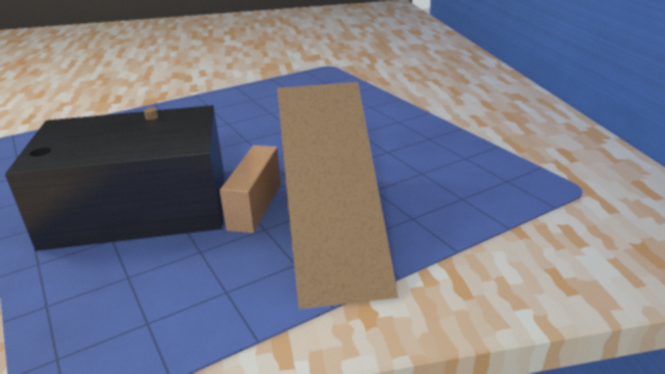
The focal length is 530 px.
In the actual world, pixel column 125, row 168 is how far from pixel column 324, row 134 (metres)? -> 0.142
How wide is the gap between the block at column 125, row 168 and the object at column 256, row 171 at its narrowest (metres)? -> 0.004
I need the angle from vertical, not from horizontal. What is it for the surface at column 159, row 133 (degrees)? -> 90
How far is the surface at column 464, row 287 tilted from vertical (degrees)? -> 90
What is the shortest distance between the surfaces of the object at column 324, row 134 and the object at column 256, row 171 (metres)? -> 0.006
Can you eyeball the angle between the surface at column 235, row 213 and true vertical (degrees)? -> 0
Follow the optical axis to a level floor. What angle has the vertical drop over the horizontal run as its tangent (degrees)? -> 31
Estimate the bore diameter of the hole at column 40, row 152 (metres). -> 0.015
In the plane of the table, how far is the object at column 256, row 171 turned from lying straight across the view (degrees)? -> 78
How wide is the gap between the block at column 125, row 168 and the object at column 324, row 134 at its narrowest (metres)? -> 0.051
